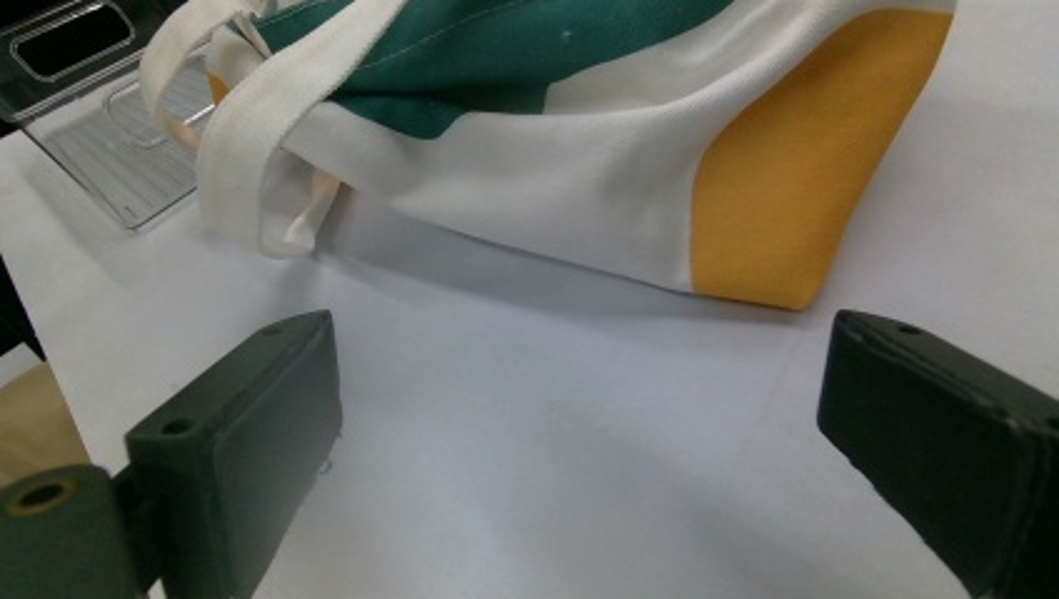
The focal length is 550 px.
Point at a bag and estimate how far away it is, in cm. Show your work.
Pixel: (645, 138)
Endpoints: (201, 154), (882, 154)
Apparent size = 882 - 201 = 681 px
True size ≈ 19.9 cm
Depth = focal length × true size / apparent size = 550 × 19.9 / 681 = 16.1 cm
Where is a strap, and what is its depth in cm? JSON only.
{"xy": [303, 73], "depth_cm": 14.7}
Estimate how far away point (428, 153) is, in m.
0.192
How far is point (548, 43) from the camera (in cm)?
15.8
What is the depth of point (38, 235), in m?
0.333
